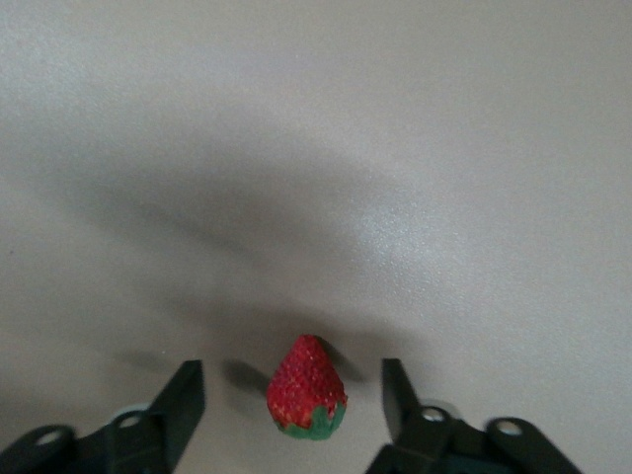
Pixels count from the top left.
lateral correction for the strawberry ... right by 6 mm
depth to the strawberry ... 143 mm
